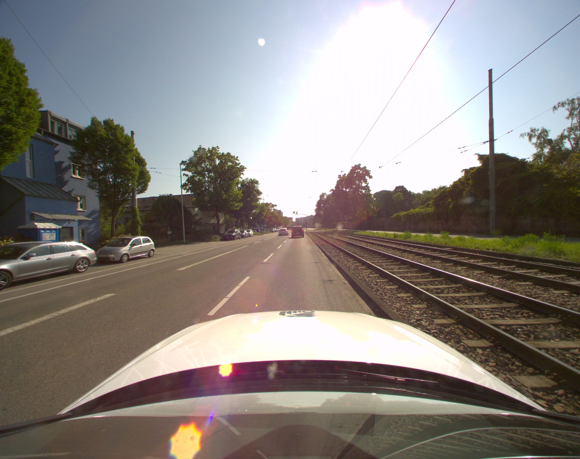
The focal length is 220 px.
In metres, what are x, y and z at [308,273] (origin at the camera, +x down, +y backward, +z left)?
(1.42, -6.96, -0.47)

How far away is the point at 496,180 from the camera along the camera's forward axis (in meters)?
15.5

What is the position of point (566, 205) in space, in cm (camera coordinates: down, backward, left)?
(-118, -1156, -1453)

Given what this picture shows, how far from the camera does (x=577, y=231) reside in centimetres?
1149

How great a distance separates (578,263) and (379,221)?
109 ft

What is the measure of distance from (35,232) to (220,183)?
2675 centimetres

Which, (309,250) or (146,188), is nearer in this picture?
(309,250)

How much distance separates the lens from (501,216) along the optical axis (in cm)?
1558

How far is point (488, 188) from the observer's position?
16418 millimetres

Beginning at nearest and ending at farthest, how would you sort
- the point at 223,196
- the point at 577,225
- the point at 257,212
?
1. the point at 577,225
2. the point at 223,196
3. the point at 257,212

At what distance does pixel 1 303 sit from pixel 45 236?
9.47 metres

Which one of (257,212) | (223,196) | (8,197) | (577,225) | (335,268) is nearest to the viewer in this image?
(335,268)

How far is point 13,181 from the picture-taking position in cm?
1303

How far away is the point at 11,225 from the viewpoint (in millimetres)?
12753

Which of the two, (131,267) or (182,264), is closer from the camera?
(182,264)

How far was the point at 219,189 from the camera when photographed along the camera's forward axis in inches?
1262

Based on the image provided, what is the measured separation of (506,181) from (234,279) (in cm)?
1912

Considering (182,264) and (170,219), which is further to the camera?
(170,219)

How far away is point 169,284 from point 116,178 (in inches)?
667

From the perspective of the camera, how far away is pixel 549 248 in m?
7.37

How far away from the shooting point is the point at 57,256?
909 cm

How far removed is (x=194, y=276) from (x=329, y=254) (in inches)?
235

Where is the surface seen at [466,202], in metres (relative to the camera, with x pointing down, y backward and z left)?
(-2.16, -18.21, -14.45)
